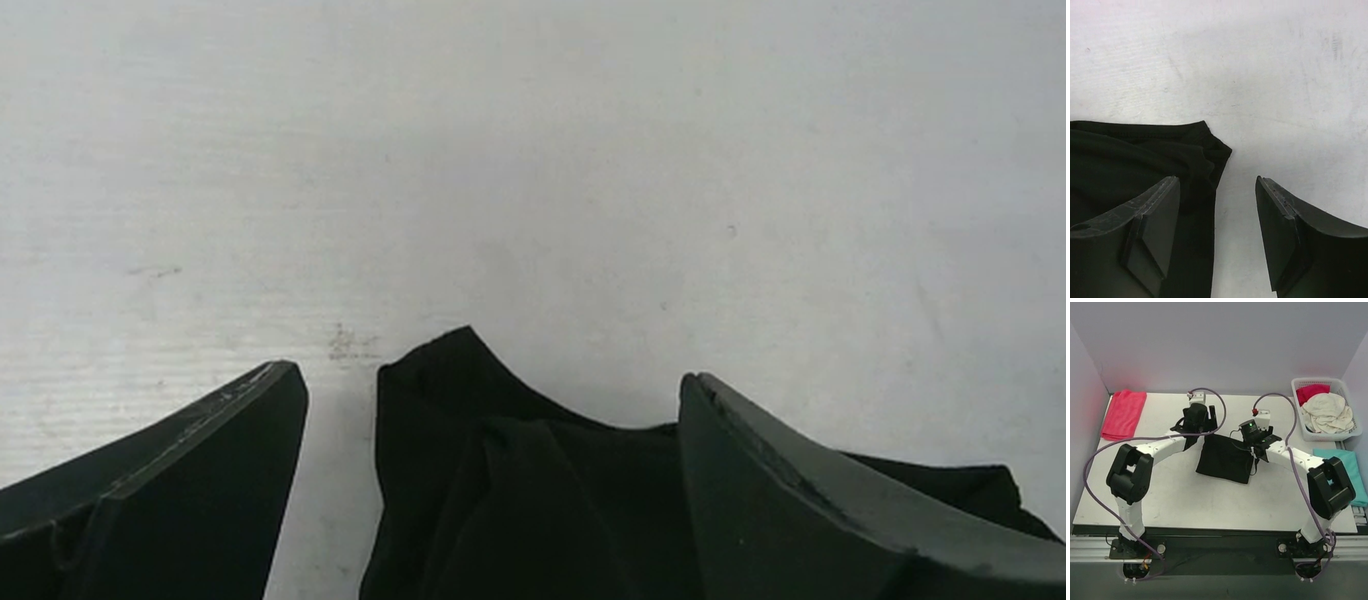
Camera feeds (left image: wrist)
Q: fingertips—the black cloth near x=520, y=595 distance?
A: 4.9 inches.
